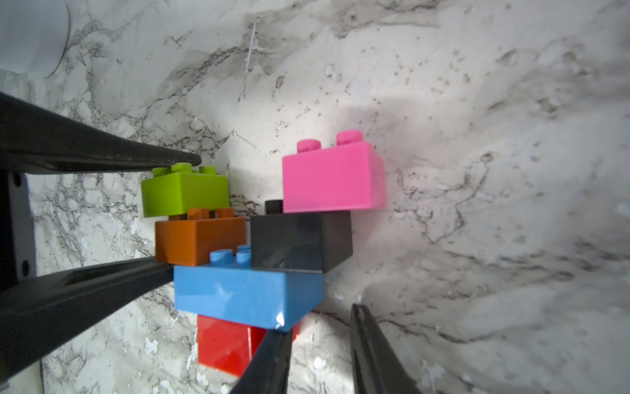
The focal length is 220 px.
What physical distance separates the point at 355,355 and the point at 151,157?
123mm

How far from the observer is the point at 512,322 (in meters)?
0.08

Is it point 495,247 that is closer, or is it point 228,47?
point 495,247

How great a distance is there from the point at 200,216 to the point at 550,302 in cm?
13.8

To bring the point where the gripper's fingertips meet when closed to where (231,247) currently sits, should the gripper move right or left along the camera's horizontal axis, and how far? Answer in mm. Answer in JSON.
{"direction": "left", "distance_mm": 44}

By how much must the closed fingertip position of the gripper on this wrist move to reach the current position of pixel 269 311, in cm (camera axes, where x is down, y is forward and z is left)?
(-1.3, -1.8, 1.7)

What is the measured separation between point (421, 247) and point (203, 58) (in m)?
0.18

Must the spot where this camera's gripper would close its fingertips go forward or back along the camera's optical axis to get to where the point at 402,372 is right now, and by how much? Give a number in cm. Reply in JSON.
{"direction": "back", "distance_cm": 3.3}

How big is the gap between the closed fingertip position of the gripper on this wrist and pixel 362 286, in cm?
2.4

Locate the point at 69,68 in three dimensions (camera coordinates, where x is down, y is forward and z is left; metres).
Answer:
(-0.135, 0.250, 0.281)

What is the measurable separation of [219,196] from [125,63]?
0.593 feet

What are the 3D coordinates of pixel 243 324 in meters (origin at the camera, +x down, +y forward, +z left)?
(0.049, 0.090, 0.030)

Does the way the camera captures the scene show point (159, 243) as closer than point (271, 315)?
No

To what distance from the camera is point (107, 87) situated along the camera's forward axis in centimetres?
21.0

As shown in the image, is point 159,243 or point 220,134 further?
point 220,134

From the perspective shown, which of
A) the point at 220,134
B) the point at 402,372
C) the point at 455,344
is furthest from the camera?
the point at 220,134

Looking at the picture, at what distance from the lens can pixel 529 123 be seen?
79 millimetres

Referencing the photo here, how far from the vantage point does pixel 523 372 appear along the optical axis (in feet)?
0.25

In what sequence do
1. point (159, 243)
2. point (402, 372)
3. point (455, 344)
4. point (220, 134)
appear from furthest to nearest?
point (220, 134) > point (159, 243) > point (455, 344) > point (402, 372)

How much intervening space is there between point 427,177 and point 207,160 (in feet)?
0.43

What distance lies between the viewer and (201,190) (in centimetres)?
11.4

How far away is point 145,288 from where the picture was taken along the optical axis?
3.82 inches

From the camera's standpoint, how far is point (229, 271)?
8.7 cm

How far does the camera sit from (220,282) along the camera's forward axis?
88 mm

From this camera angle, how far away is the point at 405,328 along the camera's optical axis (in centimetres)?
9.1

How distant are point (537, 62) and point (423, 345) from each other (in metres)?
0.11

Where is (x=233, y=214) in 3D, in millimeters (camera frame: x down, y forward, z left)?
(10, 121, 45)
